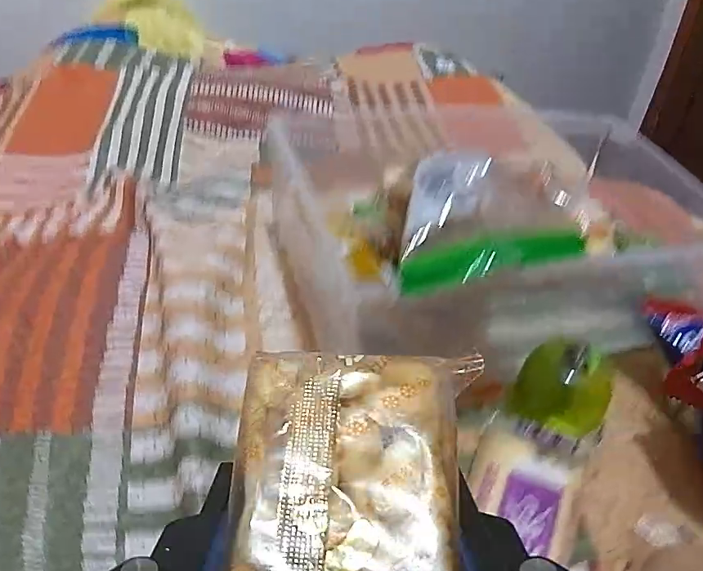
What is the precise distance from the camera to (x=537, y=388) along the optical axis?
0.194m

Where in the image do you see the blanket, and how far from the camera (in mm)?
(15,310), 250 mm

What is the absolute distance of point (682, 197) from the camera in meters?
0.275

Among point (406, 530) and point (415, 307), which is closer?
point (406, 530)

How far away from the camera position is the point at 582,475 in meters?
0.164

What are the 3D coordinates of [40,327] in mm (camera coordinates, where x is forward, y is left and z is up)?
(243, 174, -19)

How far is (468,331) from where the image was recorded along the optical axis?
7.52 inches

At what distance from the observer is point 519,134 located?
316 millimetres

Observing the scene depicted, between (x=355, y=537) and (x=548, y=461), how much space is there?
113mm

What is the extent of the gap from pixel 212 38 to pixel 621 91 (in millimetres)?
1955

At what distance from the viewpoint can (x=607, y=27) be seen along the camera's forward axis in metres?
1.710

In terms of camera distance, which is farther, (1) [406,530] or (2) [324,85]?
(2) [324,85]

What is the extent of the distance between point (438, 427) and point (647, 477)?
0.492ft

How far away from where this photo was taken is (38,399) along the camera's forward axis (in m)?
0.212

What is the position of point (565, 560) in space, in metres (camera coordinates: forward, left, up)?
(0.138, -0.073, -0.089)

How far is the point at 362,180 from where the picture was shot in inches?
12.21

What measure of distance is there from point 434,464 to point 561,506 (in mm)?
91

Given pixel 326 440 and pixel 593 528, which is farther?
pixel 593 528
